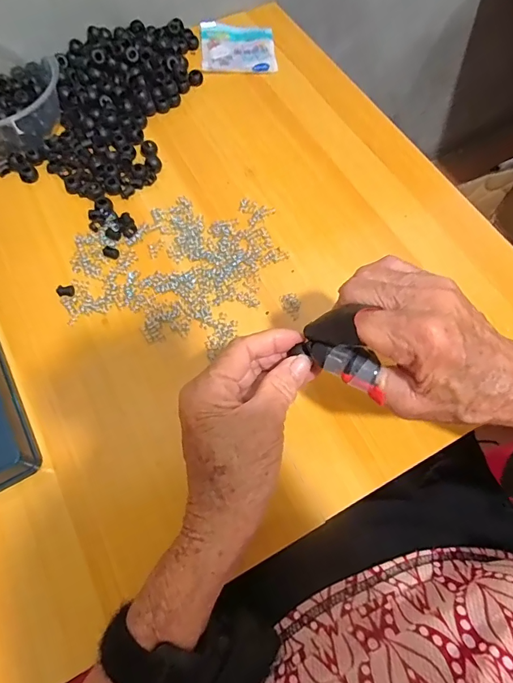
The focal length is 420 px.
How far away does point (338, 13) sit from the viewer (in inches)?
24.99

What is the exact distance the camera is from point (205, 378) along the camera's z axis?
0.248 m

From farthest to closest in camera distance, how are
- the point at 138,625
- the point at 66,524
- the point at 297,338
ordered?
the point at 66,524 > the point at 297,338 > the point at 138,625

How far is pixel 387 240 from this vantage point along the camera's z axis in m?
0.417

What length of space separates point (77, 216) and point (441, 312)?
36.4 centimetres

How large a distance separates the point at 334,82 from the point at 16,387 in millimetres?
494

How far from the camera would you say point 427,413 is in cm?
23.5

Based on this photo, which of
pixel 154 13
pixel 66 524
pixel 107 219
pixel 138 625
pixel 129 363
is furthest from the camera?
pixel 154 13

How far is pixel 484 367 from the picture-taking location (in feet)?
0.734

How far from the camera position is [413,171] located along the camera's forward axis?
1.496 ft

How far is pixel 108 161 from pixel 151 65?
0.134 meters

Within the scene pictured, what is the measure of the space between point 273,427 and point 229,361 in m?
0.048

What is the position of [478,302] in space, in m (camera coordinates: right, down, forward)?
(0.208, -0.037, 0.392)

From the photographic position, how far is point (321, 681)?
22.8 centimetres

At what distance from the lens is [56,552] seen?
0.974 feet

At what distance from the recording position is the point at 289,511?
0.313m

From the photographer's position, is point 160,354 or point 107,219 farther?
point 107,219

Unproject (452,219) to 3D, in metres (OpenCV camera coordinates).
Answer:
(0.201, -0.125, 0.428)

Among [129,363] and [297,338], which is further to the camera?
[129,363]

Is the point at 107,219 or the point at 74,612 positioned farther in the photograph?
the point at 107,219

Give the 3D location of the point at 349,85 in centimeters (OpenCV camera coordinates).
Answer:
(11.4, -31.5, 51.3)

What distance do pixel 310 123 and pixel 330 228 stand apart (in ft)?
0.492

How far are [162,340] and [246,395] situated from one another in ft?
0.402
